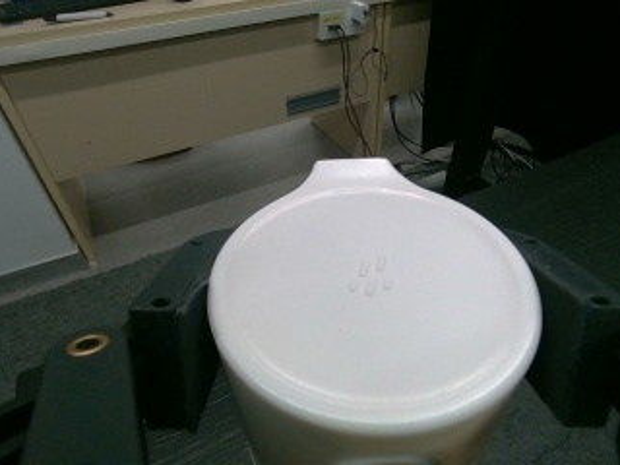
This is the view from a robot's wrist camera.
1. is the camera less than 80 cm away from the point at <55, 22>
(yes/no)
no
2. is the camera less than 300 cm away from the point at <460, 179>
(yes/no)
yes
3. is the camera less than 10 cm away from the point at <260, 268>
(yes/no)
yes
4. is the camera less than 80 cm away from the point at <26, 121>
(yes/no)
no
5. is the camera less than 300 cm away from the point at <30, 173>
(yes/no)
yes
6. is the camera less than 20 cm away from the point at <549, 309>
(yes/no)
yes
